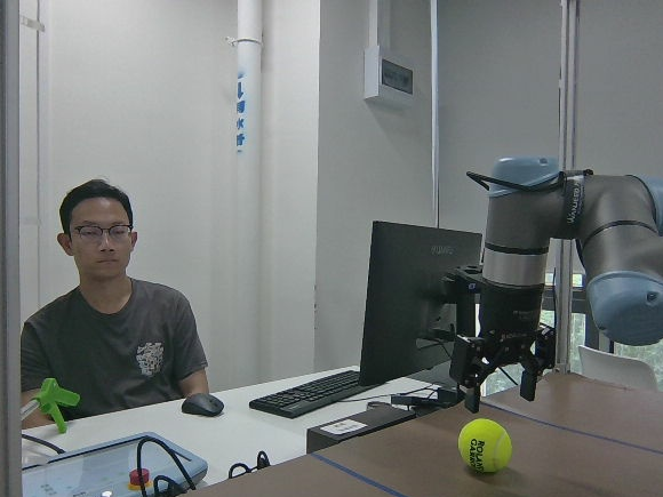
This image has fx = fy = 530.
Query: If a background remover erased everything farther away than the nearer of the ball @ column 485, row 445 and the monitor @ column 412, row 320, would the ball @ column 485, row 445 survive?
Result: Yes.
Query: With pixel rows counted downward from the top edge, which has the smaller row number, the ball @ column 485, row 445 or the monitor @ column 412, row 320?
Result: The monitor.
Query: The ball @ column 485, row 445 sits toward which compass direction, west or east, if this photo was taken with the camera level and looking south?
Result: West.
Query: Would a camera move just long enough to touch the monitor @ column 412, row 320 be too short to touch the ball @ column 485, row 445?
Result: No.
